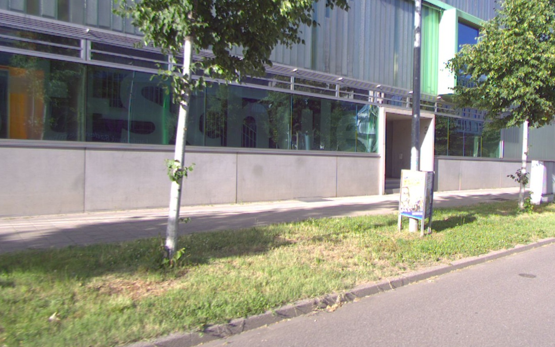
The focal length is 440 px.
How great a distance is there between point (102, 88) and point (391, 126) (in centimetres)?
1151

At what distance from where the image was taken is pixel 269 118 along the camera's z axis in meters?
19.2

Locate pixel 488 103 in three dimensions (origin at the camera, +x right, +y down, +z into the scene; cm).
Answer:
(598, -190, 1193)

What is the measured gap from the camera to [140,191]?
33.8 feet

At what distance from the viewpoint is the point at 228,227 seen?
8.09 metres

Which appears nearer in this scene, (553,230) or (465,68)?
(553,230)

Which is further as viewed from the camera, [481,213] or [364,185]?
[364,185]

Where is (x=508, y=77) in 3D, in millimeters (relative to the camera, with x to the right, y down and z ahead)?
(5968, -2400, 10840)

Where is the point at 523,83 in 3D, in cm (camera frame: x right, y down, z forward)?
(640, -226, 1090)

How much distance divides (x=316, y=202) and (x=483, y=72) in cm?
582

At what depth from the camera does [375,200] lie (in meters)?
13.0

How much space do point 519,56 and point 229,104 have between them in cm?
5474

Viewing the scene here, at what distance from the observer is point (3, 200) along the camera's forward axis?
8.80 metres

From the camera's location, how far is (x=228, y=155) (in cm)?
1166

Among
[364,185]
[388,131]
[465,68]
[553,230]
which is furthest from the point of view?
[388,131]

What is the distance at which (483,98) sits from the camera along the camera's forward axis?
13.0 meters

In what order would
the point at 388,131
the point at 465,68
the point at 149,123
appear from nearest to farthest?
1. the point at 149,123
2. the point at 465,68
3. the point at 388,131

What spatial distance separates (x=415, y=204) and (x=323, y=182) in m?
5.45

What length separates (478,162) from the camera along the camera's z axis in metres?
19.3

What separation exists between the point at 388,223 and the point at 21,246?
6.63m

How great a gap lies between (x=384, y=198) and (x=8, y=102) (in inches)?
392

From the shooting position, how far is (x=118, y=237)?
7100 mm
